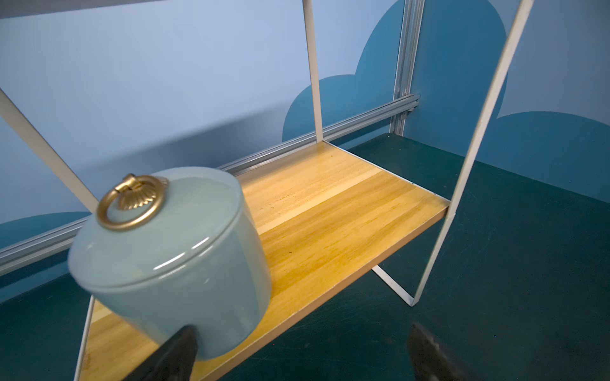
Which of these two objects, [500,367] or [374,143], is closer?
[500,367]

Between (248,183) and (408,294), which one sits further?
(408,294)

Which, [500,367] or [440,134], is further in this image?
[440,134]

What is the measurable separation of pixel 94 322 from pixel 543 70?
72.9 centimetres

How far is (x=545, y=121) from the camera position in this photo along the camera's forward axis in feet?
1.392

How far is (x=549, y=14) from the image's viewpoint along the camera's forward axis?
37.9cm

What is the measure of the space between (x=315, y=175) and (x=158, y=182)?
0.571 ft

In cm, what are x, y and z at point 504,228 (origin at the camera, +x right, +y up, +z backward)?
(32.8, -3.5, -34.3)

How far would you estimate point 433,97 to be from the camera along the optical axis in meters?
0.582

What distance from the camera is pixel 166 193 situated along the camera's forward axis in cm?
8.7

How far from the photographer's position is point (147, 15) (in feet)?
1.096

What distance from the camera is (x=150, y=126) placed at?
0.401 meters

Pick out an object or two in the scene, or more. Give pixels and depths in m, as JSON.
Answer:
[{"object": "canister", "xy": [172, 254], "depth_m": 0.073}]

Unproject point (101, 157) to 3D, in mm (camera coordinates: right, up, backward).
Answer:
(-360, 81, -385)

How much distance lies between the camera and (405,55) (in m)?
0.591

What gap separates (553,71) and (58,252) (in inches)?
36.95

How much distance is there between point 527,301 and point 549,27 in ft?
1.502

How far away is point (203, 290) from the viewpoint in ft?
0.268
